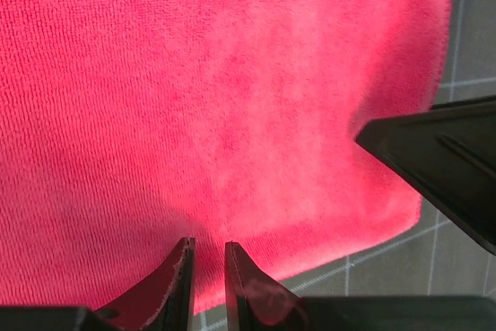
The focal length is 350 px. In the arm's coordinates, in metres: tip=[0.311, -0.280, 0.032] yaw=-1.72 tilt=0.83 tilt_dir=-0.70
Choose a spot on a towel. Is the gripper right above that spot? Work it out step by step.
Towel: at (109, 124)
Spot straight below the gripper: (192, 239)
Gap right in the image ≈ -0.035 m
Gap up in the image ≈ 0.051 m
Image right, in the arm's axes = (cos(yaw), sin(yaw)) = (cos(-1.72), sin(-1.72)) = (-0.149, -0.989)
Image up, in the arm's axes = (-sin(yaw), cos(yaw)) = (0.989, -0.149)
Move = gap right × image right + gap up × image up = -0.035 × (-0.149, -0.989) + 0.051 × (0.989, -0.149) = (0.056, 0.027) m
Target = tip + move = (0.311, -0.280) + (0.056, 0.027) = (0.367, -0.253) m
Distance to move = √(0.056² + 0.027²) = 0.062 m
Lined up (within 0.02 m)? 0.062 ≥ 0.02, so no
